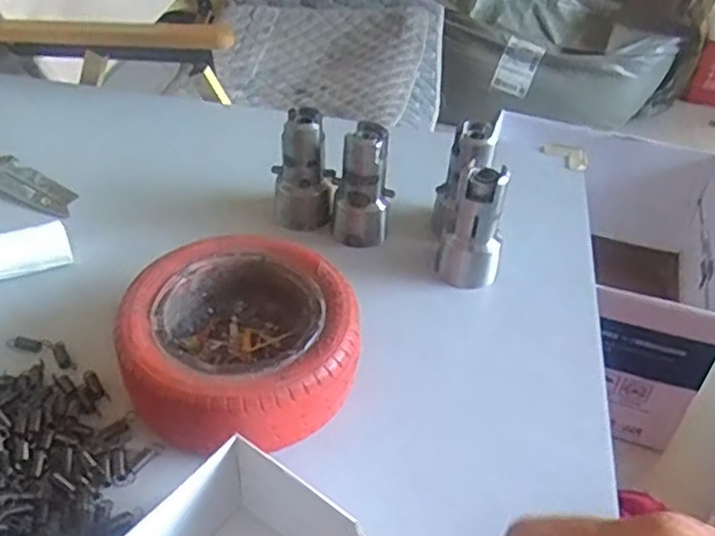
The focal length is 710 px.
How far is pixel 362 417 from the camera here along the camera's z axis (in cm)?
45.5

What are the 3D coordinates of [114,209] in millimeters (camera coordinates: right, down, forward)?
(-206, -50, 603)

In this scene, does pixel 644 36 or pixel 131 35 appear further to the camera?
pixel 644 36

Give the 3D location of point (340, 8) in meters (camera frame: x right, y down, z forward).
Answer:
(-0.026, -0.392, 1.078)

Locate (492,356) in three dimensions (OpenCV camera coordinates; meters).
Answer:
(0.097, 0.063, 0.512)

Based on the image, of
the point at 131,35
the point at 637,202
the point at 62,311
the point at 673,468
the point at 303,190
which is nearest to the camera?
the point at 62,311

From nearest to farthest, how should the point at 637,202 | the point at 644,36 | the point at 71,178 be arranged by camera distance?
the point at 71,178 < the point at 637,202 < the point at 644,36

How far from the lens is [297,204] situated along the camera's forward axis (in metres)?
0.58

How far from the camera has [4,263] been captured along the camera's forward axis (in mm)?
520

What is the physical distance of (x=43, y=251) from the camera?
534 millimetres

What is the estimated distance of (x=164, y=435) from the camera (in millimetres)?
429

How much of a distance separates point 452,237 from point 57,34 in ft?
1.51

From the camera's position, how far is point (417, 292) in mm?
550

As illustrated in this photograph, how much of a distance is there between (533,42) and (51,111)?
40.10 inches

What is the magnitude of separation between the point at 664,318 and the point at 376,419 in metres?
0.50

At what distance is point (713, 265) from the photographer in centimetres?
97.0

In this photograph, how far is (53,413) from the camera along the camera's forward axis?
0.44 meters

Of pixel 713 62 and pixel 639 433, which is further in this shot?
pixel 713 62

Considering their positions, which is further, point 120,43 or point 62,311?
point 120,43

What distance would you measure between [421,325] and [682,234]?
28.96 inches

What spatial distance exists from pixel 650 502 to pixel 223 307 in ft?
2.10

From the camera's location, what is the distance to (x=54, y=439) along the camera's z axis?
1.388ft

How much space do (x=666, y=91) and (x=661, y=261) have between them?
1.725 feet
